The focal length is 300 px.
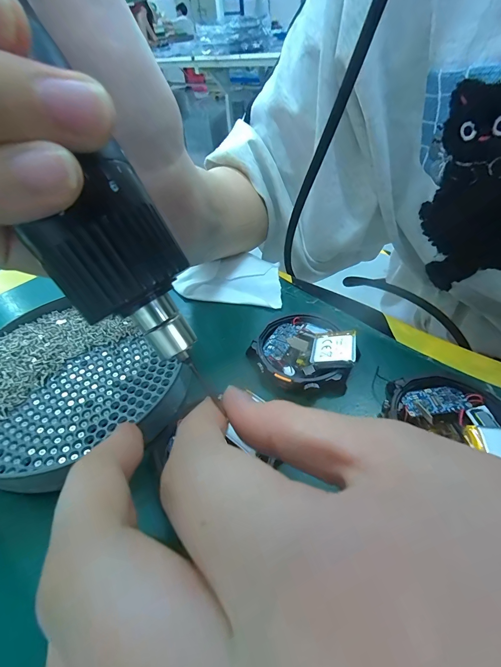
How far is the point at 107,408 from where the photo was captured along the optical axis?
0.143m

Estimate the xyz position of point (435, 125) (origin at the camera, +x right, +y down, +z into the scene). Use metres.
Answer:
(0.100, -0.113, 0.165)

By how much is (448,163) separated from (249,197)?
13.6cm

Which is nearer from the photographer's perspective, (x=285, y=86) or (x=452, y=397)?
(x=452, y=397)

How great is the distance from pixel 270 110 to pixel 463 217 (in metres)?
0.149

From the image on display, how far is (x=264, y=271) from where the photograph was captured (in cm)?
22.1

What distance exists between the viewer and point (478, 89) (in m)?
0.139

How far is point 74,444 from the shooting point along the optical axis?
131mm

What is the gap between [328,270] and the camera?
279 mm

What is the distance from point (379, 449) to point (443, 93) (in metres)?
0.183

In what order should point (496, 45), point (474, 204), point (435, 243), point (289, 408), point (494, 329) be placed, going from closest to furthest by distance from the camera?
point (289, 408), point (496, 45), point (474, 204), point (435, 243), point (494, 329)

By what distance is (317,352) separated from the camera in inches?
6.01

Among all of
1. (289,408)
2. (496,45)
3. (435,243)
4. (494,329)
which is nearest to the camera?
(289,408)

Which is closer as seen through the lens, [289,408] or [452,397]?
[289,408]

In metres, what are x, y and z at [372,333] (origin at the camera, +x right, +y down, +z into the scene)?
(0.071, 0.000, 0.176)

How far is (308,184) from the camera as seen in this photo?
0.567ft

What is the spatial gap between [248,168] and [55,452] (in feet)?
0.739

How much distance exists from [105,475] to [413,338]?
0.162 meters

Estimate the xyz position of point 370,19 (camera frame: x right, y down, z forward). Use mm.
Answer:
(46, -121, 117)

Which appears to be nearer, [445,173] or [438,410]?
[438,410]

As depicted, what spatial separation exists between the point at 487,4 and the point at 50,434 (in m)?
0.263

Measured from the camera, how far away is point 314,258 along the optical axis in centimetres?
26.3

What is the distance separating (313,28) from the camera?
183 mm
